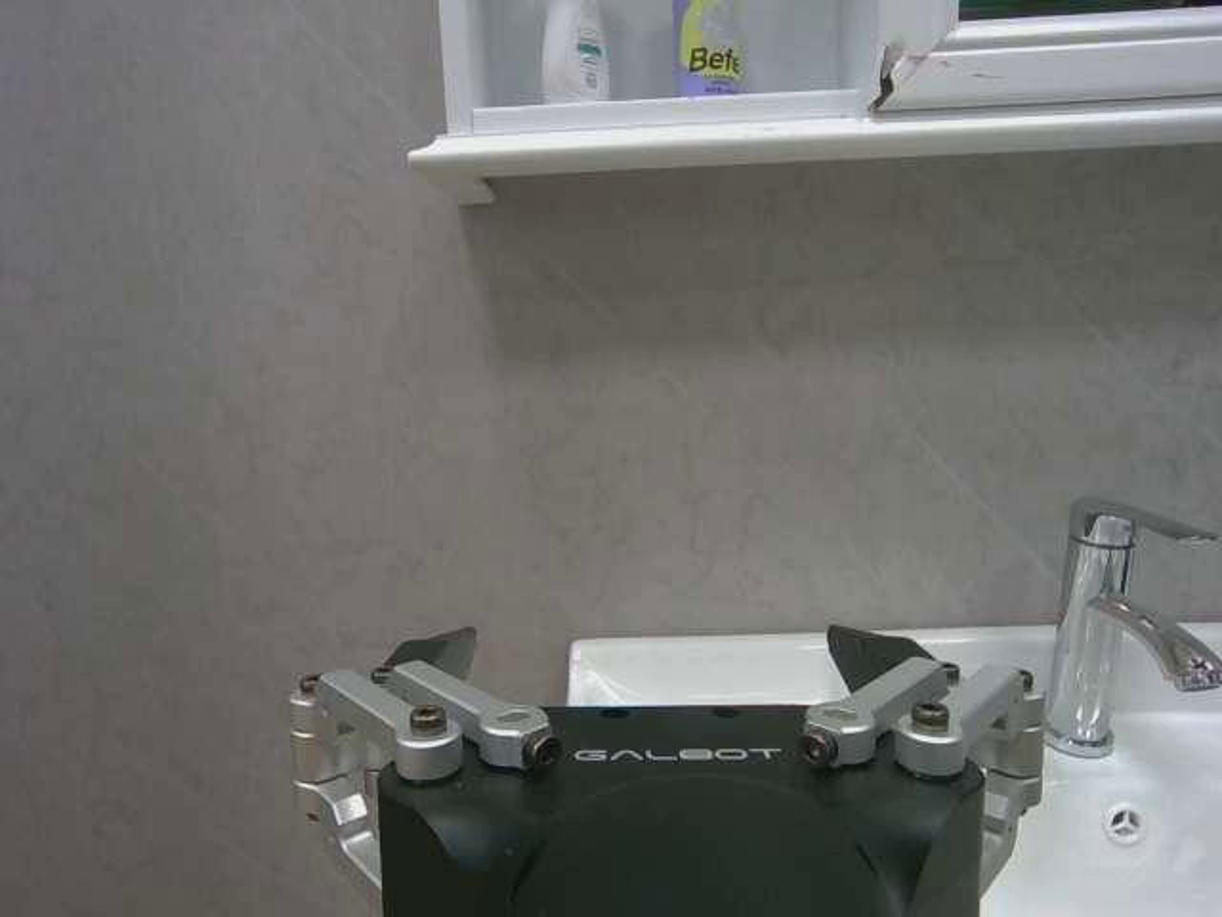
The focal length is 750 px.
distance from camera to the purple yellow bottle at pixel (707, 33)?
495 millimetres
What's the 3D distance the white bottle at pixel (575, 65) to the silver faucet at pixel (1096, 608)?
523 millimetres
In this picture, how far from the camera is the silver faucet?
532 millimetres
